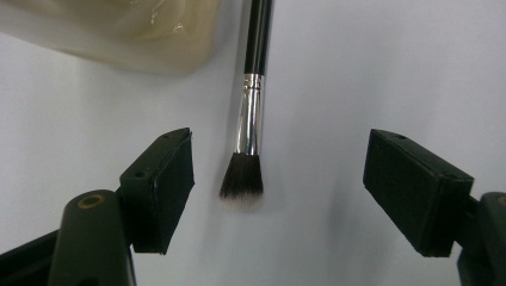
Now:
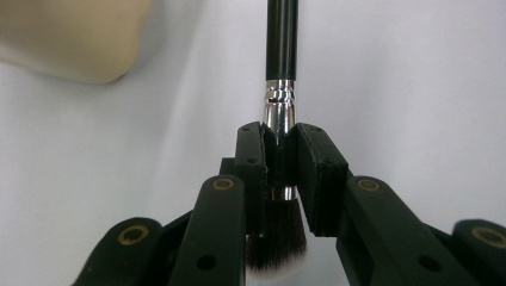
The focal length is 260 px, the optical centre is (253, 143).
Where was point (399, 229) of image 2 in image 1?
on the gripper
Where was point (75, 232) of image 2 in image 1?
hidden
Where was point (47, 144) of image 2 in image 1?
[132, 134]
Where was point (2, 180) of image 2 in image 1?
[98, 167]
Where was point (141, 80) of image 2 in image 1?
[213, 68]
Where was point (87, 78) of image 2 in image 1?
[171, 70]
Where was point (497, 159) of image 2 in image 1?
out of view
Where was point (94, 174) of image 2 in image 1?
hidden
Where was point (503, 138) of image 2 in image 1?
out of view
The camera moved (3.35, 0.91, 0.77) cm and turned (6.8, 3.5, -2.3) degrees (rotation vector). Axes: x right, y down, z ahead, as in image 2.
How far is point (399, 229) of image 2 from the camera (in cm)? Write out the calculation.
Match in image 1: it moves with the camera, so can't triangulate
Depth ~ 5.6 cm
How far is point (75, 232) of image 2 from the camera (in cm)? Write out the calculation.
Match in image 1: hidden, so can't triangulate
Depth ~ 14.8 cm
